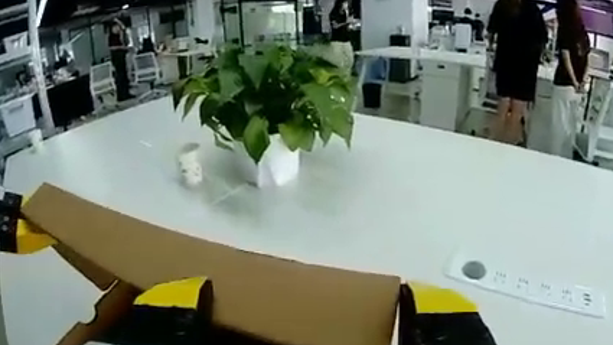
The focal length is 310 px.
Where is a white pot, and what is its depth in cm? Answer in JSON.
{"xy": [277, 169], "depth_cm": 65.1}
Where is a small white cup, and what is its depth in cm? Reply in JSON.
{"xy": [191, 165], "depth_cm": 66.5}
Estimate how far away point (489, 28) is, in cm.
216.4
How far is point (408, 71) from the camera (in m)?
4.518
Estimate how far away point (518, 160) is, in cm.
69.9
